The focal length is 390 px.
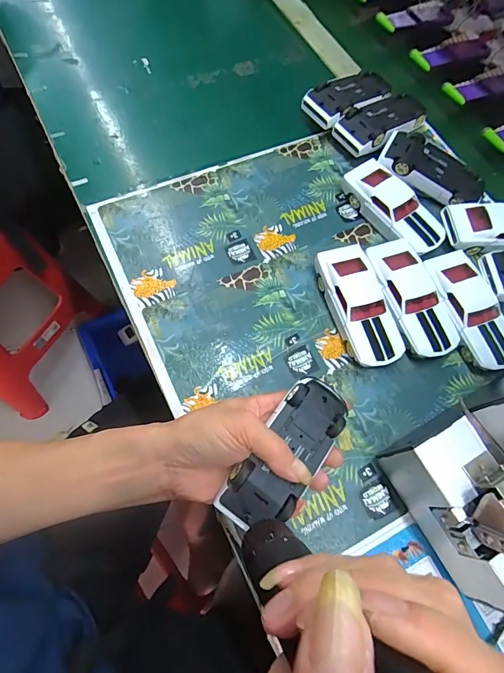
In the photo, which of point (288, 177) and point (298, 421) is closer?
point (298, 421)

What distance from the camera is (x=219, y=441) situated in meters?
0.274

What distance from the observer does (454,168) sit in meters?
0.455

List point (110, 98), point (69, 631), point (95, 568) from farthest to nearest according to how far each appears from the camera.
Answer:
point (110, 98)
point (95, 568)
point (69, 631)

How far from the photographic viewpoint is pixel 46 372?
1.144m

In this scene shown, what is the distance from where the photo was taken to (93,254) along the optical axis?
1086mm

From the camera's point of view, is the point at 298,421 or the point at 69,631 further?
the point at 69,631

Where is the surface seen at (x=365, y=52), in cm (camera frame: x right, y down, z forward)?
(17.4, -43.6, 59.9)

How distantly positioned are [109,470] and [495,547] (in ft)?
0.900

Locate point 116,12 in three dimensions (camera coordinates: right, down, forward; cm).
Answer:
(-19.7, -47.2, 56.9)

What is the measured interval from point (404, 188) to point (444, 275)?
0.112 m

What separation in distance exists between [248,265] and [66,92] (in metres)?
0.350

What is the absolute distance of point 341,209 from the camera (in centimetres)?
46.4

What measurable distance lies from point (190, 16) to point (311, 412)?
2.141 feet

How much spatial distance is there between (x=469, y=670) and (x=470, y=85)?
0.649m

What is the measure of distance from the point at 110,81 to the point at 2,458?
1.597ft

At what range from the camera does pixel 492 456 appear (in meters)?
0.282

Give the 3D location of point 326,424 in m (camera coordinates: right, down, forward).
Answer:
(0.061, 0.072, 0.318)

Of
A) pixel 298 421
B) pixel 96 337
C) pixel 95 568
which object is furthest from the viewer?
pixel 96 337

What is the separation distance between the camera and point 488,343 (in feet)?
1.271

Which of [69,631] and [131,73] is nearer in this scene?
[69,631]

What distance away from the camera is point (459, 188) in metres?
0.452

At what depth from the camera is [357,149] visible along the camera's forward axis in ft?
1.525
